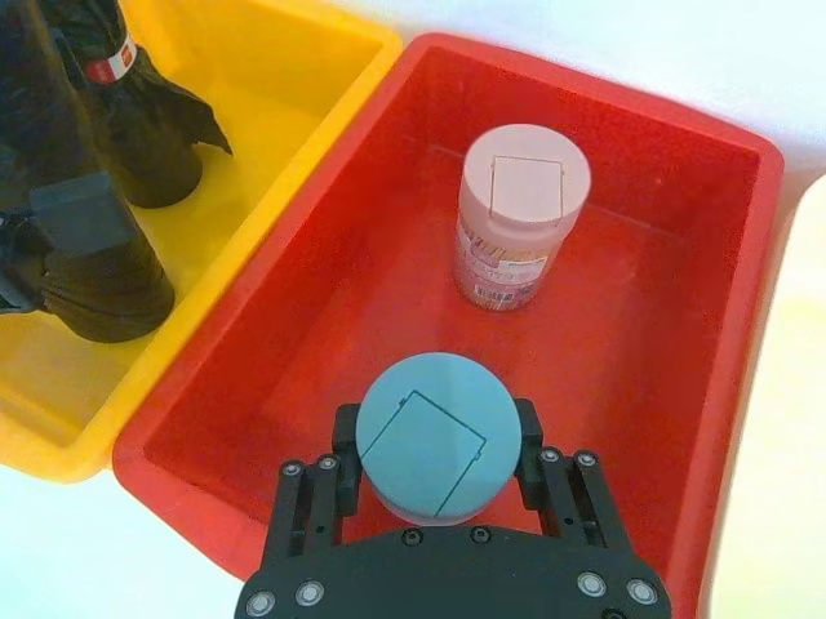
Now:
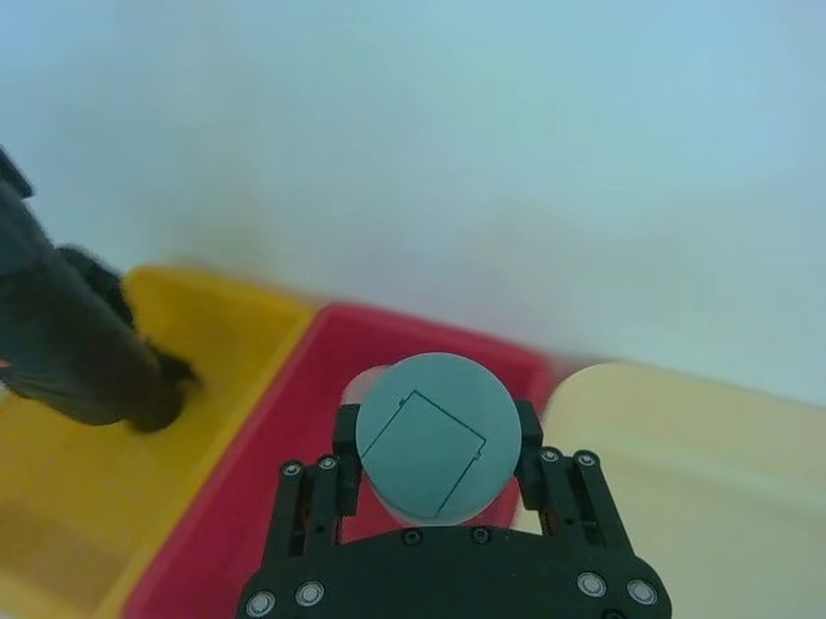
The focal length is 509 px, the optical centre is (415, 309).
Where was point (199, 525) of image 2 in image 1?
[228, 333]
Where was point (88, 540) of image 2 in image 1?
[74, 337]
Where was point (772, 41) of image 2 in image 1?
out of view
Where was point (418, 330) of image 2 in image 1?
[573, 81]
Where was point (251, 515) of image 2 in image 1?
[300, 328]
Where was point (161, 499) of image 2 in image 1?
[173, 295]
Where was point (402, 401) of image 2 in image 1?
moved
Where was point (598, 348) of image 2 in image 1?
out of view
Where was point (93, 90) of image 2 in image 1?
out of view
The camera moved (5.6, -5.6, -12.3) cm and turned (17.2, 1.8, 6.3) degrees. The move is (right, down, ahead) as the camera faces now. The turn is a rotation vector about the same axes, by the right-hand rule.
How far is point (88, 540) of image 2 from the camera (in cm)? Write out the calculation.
In image 1: (74, 337)
Lens distortion: small
With the camera's turn undone = (74, 337) rotated by (-17.2, -1.8, -6.3) degrees = (37, 544)
Parallax in x = 37 - 88 = -51 px
Pixels from centre = 37 - 415 = -378 px
Depth = (focal length * move right - pixels from centre * move ahead) / parallax = (509 * 5.6 - (-378) * (-12.3)) / (-51) = (2850.4 - 4649.4) / (-51) = -1799 / (-51) = 35.3 cm
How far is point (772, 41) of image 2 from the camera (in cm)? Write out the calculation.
In image 1: out of view, so can't triangulate
Depth: about 19.8 cm
